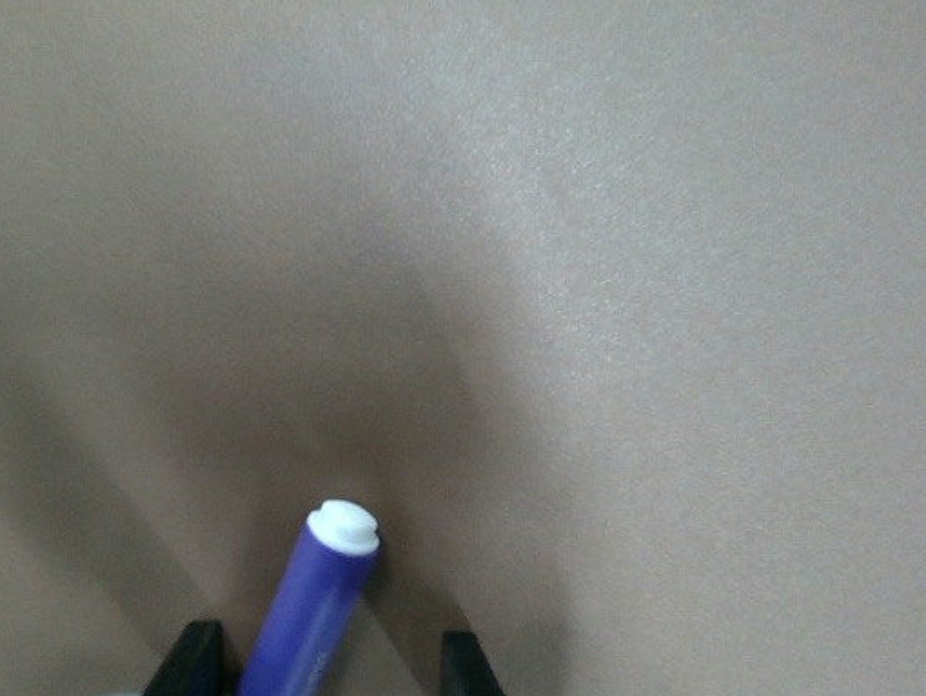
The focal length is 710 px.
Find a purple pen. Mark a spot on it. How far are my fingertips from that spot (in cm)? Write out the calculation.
Where the fingertips would meet: at (330, 663), depth ≈ 16.4 cm
Purple pen: at (334, 553), depth ≈ 13.2 cm
Forward = object depth − fingertip depth = 13.2 − 16.4 = -3.2 cm
Right of the fingertips ≈ 0.3 cm
Down from the fingertips ≈ -3.3 cm
Distance = √(forward² + right² + down²) = √((-3.2)² + 0.3² + (-3.3)²) = 4.6 cm
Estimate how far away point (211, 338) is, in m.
0.138
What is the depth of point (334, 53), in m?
0.127
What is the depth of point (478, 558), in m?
0.143
